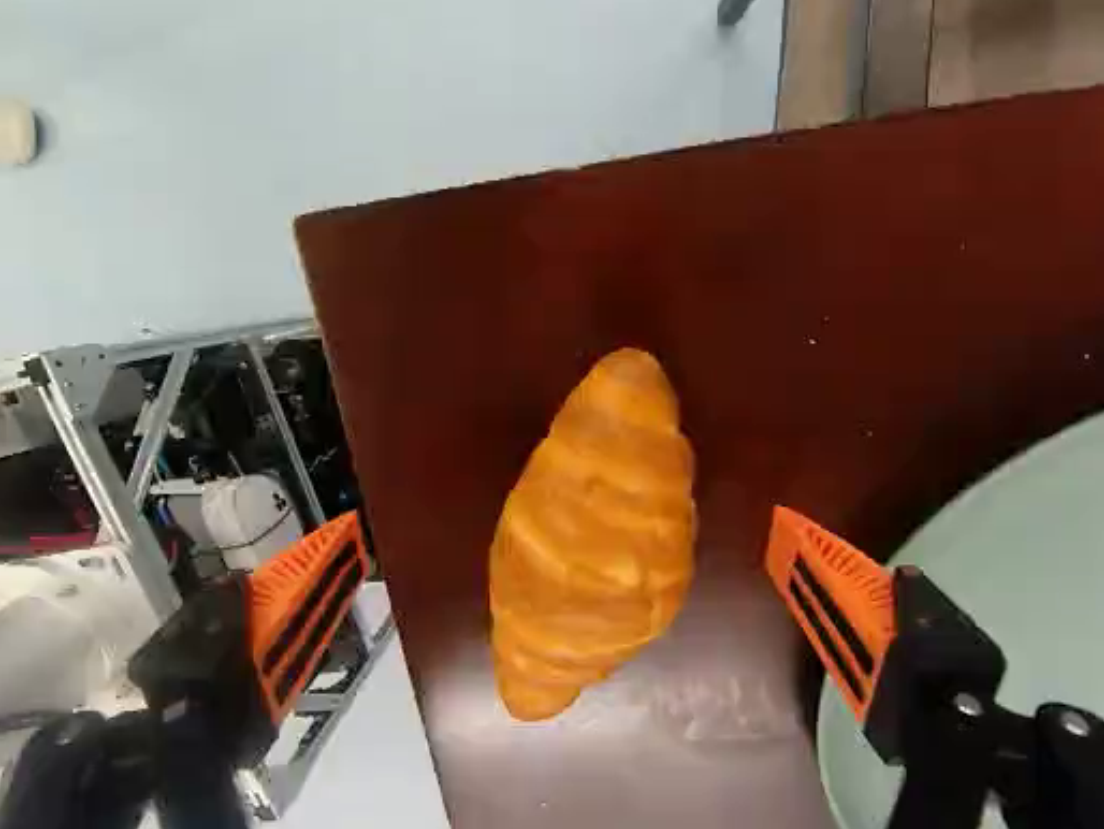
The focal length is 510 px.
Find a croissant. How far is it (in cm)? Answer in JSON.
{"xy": [591, 555], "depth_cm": 15.4}
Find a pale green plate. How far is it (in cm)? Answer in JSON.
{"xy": [1087, 553], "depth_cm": 17.1}
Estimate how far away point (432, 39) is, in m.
0.78
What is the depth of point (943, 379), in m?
0.17
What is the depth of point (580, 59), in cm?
76.3
